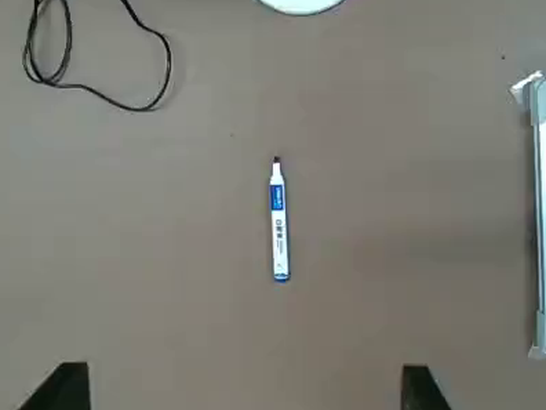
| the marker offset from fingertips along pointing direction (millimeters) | 430 |
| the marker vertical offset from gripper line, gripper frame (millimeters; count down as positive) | -11 |
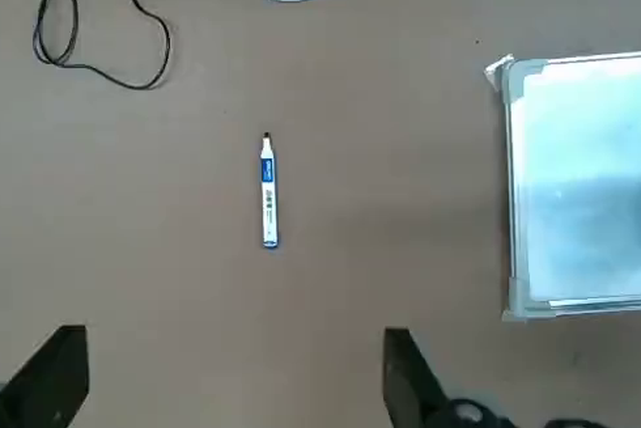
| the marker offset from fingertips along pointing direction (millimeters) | 443 |
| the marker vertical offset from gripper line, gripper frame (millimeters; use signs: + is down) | -12 |
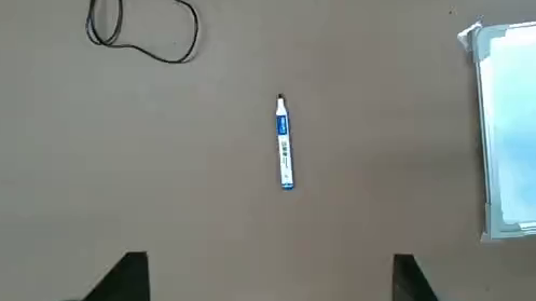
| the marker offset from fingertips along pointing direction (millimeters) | 442 |
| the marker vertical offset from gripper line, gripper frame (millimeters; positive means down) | -10 |
